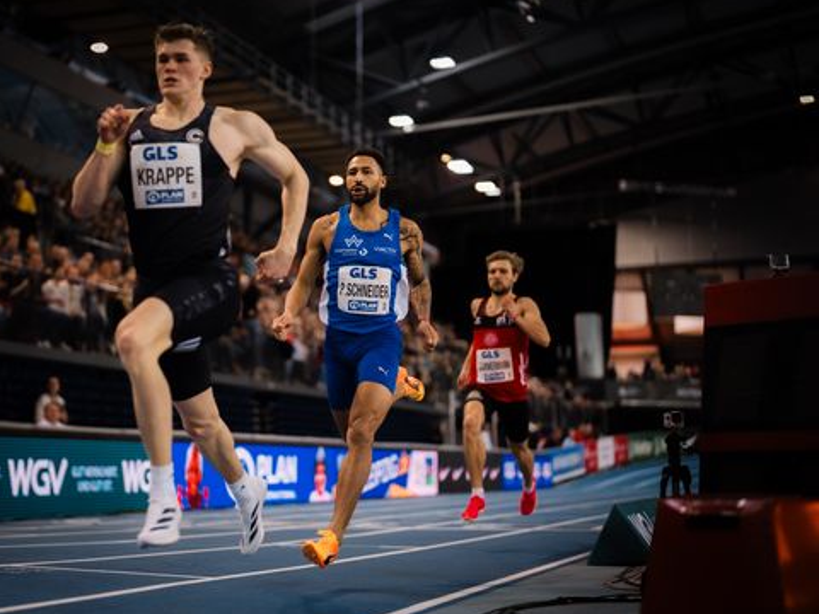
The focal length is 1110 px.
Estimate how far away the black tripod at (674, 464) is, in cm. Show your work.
Opposite edges: (675, 429), (675, 496)
Physical size ≈ 35.7 cm
Size in pixels = 496 - 429 = 67 px
Distance = focal length · physical size / size in pixels = 1110 · 35.7 / 67 = 591.4 cm
